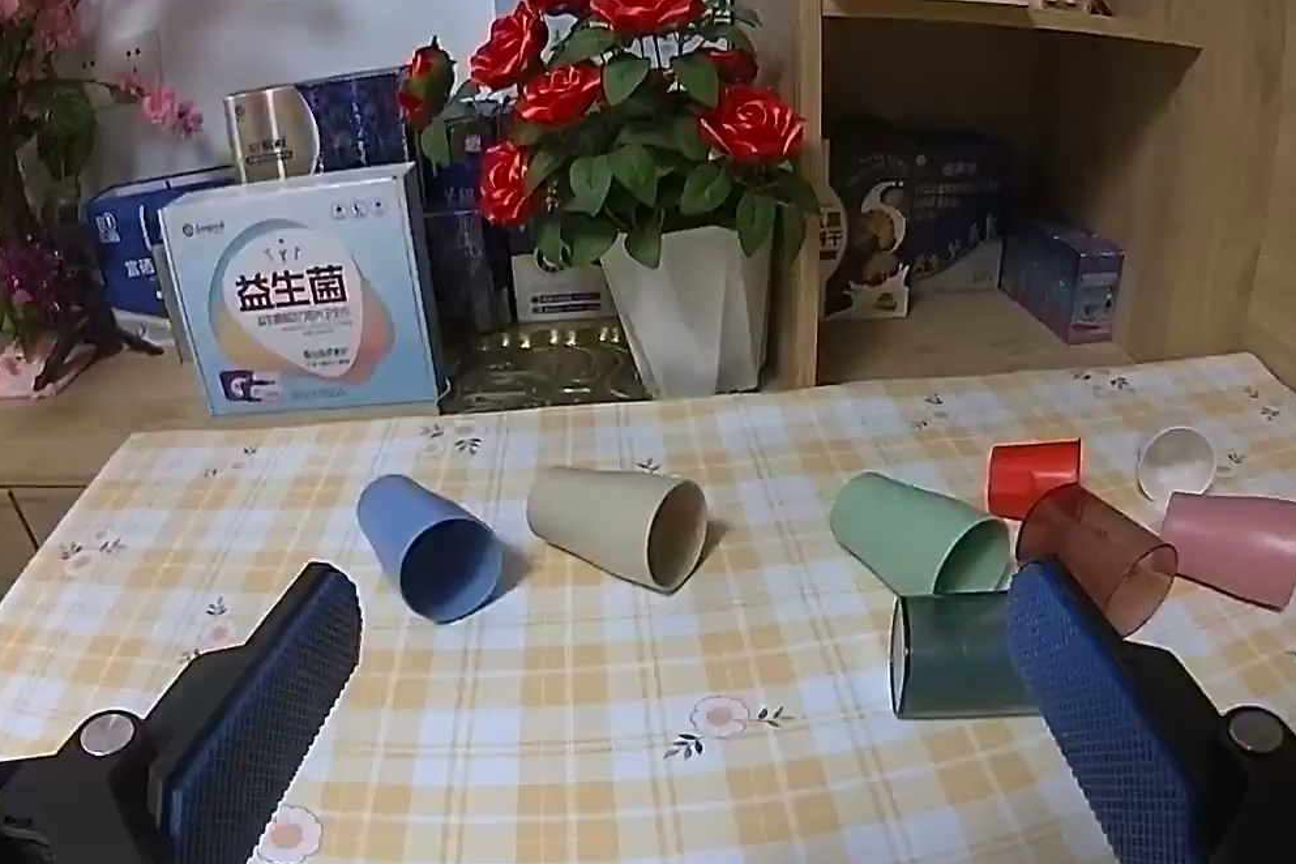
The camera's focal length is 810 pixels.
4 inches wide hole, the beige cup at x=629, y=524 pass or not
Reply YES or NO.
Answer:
YES
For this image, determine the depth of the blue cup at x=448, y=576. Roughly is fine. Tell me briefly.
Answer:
Roughly 19 inches.
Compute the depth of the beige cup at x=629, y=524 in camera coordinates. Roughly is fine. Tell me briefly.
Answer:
It's roughly 18 inches from the lens.
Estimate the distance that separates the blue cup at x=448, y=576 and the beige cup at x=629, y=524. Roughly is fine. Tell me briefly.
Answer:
About 5 inches apart.
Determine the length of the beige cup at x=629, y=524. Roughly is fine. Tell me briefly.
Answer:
Maybe 5 inches.
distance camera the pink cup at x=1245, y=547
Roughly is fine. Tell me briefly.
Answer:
It's 16 inches away.
